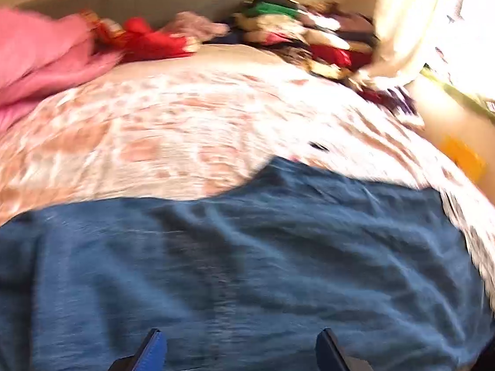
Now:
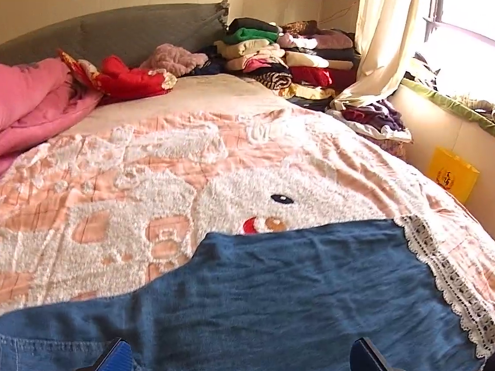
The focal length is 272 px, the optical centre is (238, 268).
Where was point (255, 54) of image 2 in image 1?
[275, 28]
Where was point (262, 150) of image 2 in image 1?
[294, 108]
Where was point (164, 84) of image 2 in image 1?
[188, 47]
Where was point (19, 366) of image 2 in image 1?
[71, 253]
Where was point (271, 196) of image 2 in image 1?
[310, 144]
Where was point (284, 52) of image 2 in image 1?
[304, 30]
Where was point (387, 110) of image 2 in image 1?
[402, 96]
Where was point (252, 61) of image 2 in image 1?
[272, 35]
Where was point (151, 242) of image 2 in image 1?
[204, 163]
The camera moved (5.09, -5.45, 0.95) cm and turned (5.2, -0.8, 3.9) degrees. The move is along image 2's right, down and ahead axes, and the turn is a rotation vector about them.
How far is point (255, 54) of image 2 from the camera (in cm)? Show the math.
In image 1: (275, 28)
Lens distortion: too large to triangulate
Depth by eye ~ 128.7 cm
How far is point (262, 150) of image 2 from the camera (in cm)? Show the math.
In image 1: (294, 108)
Lens distortion: too large to triangulate
Depth by eye ~ 45.6 cm
